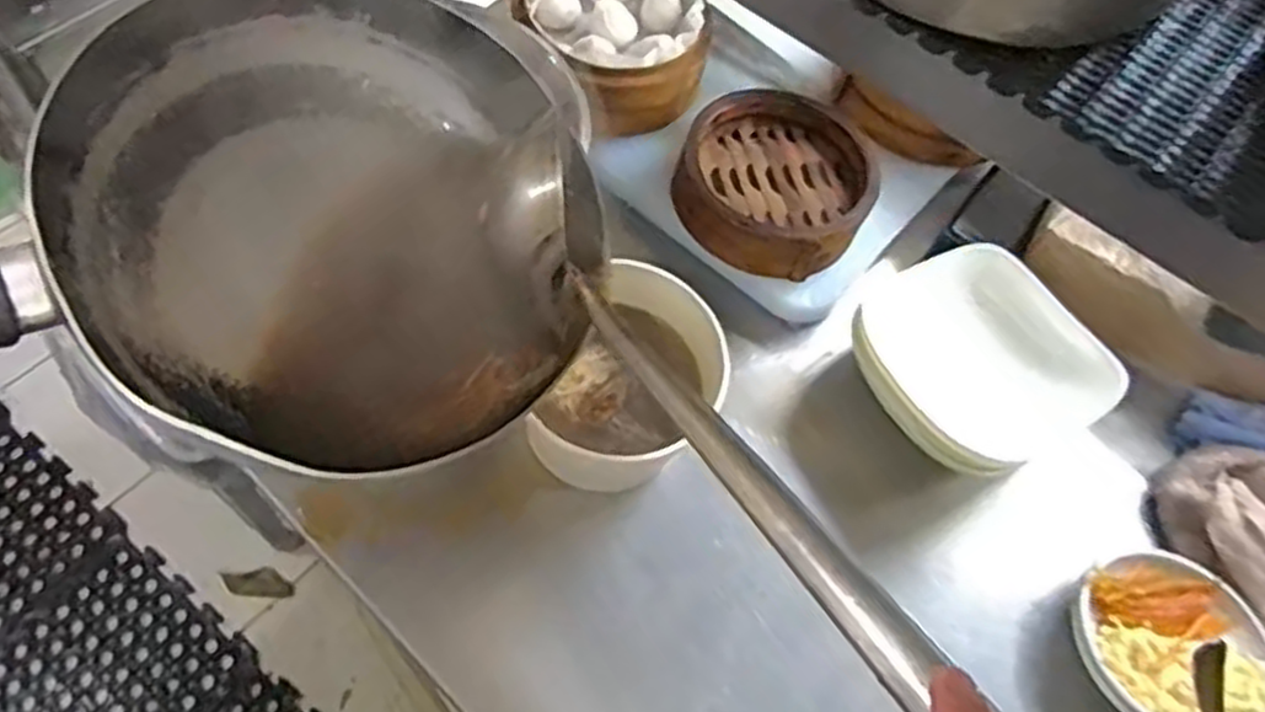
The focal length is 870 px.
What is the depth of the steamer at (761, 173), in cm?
68.0
